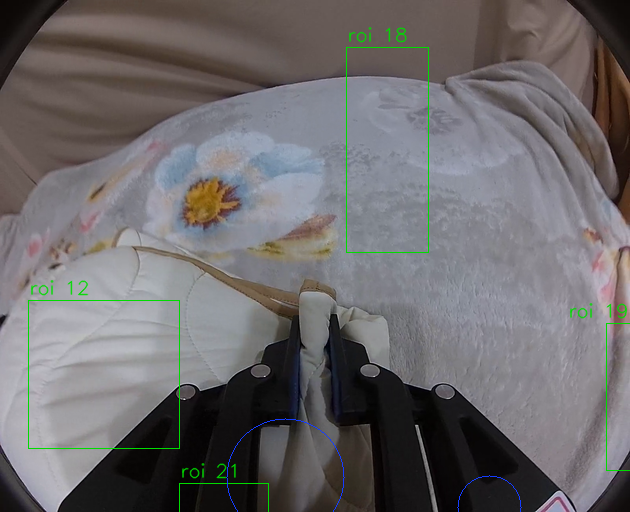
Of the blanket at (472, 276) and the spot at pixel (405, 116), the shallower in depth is the blanket at (472, 276).
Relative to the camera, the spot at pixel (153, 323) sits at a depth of 12.6 centimetres.
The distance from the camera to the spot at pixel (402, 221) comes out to 15.9 centimetres.
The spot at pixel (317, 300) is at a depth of 11.8 centimetres.
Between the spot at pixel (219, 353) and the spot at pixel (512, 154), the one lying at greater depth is the spot at pixel (512, 154).
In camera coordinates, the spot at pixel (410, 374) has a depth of 10.9 centimetres.
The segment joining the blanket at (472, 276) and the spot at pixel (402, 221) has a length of 6.1 centimetres.
